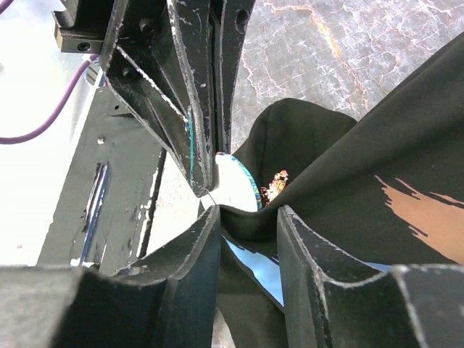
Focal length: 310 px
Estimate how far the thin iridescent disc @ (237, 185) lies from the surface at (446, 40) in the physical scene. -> The vector from the surface at (446, 40) to the thin iridescent disc @ (237, 185) has a length of 9.2 inches.
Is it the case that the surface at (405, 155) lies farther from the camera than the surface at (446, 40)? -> No
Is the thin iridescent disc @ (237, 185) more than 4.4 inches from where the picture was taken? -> Yes
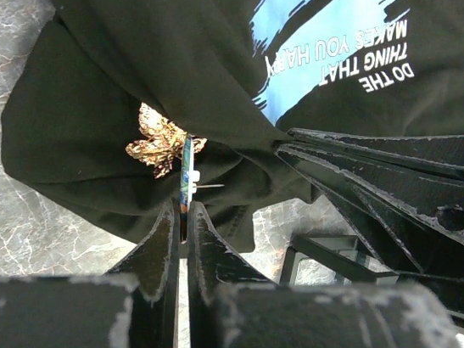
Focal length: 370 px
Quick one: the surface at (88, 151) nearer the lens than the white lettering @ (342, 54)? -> Yes
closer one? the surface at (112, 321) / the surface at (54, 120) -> Of the surface at (112, 321) and the surface at (54, 120), the shallower in depth is the surface at (112, 321).
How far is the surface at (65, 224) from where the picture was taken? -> The surface at (65, 224) is at a depth of 7.3 inches.
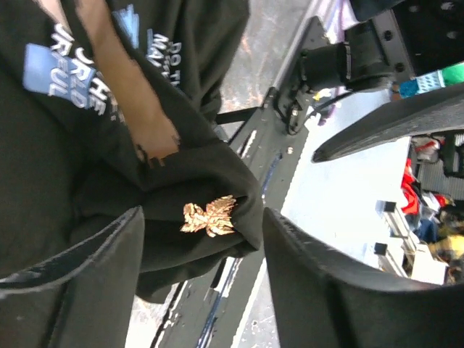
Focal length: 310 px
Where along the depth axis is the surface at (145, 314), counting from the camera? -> In camera coordinates, the surface at (145, 314) has a depth of 11.7 inches.
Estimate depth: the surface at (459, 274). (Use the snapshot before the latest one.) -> The surface at (459, 274) sits 5.6 inches from the camera.
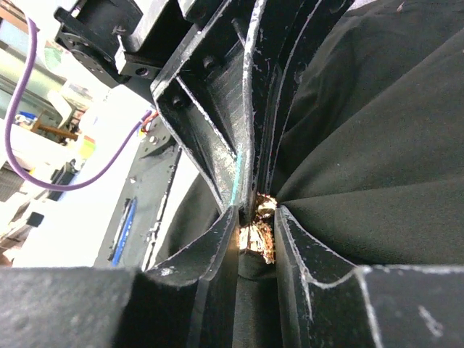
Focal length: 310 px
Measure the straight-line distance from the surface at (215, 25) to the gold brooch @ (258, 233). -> Straight-line distance, the surface at (215, 25) to the gold brooch @ (258, 233): 3.7 inches.
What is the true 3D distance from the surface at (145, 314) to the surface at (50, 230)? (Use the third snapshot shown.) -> The segment joining the surface at (145, 314) and the surface at (50, 230) has a length of 5.1 inches.
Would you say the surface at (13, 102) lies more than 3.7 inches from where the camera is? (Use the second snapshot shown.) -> Yes
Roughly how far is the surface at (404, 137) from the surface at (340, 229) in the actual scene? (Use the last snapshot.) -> Going straight from the surface at (404, 137) to the surface at (340, 229) covers 2.0 inches.
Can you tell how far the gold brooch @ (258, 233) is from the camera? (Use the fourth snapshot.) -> The gold brooch @ (258, 233) lies at roughly 5.8 inches from the camera.
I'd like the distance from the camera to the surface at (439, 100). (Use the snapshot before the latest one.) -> Looking through the camera, the surface at (439, 100) is about 5.8 inches away.
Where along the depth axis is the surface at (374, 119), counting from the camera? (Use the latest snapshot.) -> The camera depth at the surface at (374, 119) is 6.1 inches.
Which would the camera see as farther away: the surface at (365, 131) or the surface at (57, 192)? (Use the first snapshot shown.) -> Depth comparison of the surface at (365, 131) and the surface at (57, 192): the farther is the surface at (57, 192).
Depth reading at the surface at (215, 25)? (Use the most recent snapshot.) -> Measured from the camera, the surface at (215, 25) is 5.1 inches away.
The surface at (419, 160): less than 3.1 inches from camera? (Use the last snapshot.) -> No
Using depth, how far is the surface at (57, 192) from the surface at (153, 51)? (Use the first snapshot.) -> The Euclidean distance from the surface at (57, 192) to the surface at (153, 51) measures 9.9 inches.
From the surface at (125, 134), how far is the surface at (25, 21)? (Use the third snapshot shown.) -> The distance from the surface at (125, 134) to the surface at (25, 21) is 3.8 inches.
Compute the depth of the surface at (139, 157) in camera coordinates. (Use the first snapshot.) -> Judging by eye, the surface at (139, 157) is 12.6 inches from the camera.
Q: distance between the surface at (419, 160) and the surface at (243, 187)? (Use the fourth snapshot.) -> The surface at (419, 160) and the surface at (243, 187) are 3.1 inches apart.
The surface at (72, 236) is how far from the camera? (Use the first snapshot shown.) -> The camera depth at the surface at (72, 236) is 12.1 inches.
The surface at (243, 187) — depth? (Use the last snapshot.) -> The surface at (243, 187) is at a depth of 5.7 inches.
